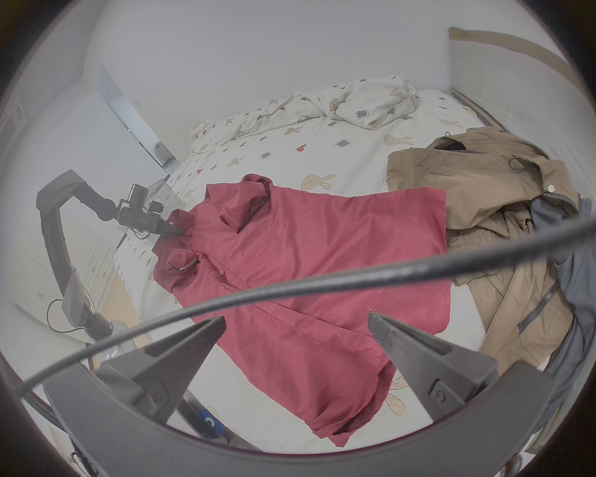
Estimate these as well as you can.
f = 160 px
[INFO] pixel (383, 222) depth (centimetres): 22.8
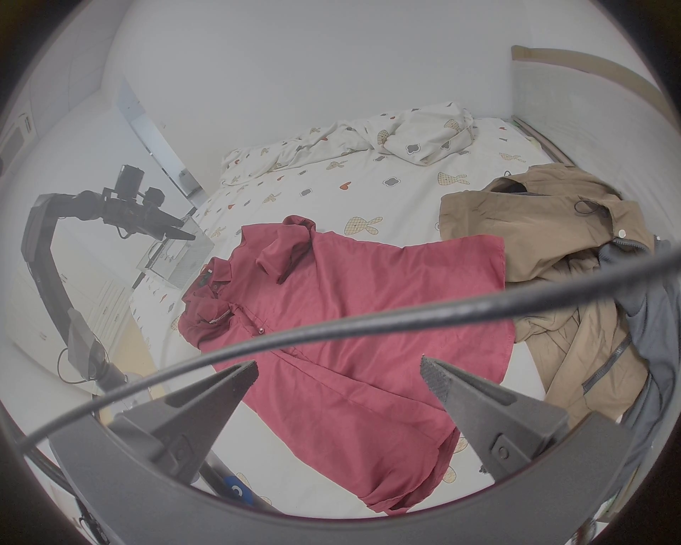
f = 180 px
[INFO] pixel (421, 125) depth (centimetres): 46.7
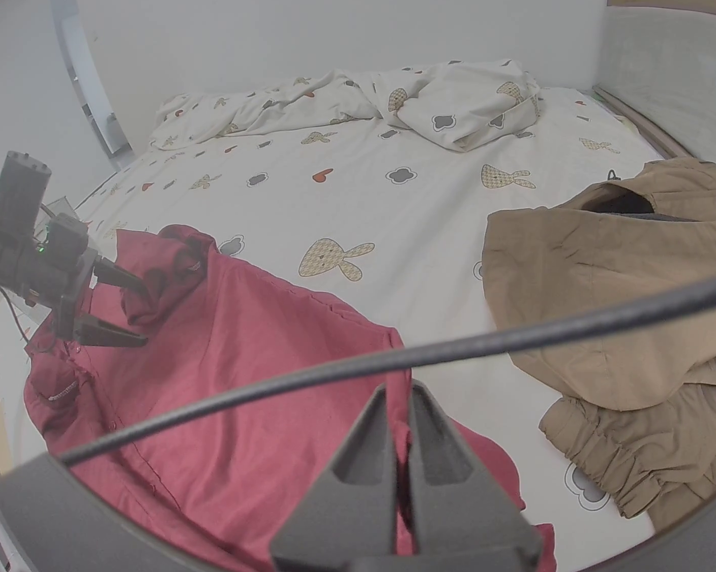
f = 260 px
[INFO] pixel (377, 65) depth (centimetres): 75.6
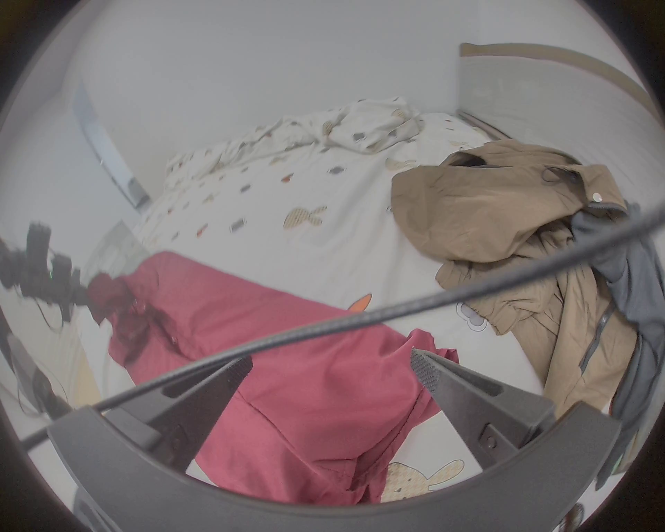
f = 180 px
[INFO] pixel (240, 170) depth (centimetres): 73.3
